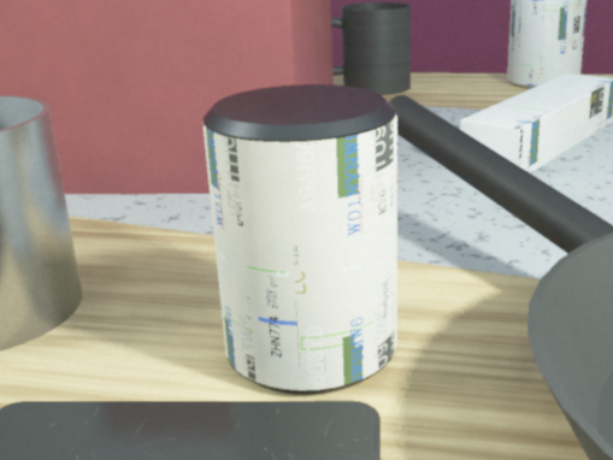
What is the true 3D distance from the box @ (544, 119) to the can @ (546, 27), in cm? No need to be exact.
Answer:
25 cm.
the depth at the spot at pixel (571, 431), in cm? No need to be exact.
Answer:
28 cm.
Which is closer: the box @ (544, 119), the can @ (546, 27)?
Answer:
The box.
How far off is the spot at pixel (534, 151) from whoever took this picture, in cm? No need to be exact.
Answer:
54 cm.
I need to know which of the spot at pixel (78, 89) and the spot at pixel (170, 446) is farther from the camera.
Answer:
The spot at pixel (78, 89).
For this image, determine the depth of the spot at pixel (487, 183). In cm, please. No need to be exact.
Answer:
38 cm.
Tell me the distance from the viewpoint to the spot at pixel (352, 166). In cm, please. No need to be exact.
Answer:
27 cm.
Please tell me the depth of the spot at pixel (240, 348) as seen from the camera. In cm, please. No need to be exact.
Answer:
31 cm.
